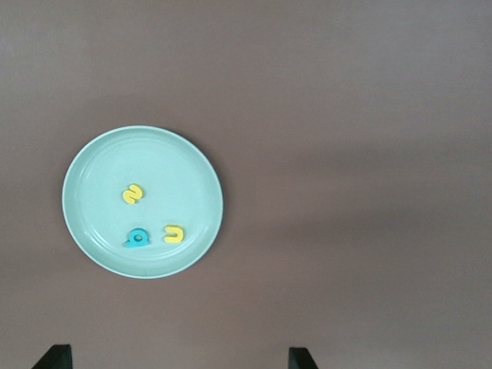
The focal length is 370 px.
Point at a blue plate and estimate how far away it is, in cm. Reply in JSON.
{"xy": [143, 193], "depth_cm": 47.4}
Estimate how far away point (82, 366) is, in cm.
56.6
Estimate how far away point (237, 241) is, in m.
0.502
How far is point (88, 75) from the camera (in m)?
0.426
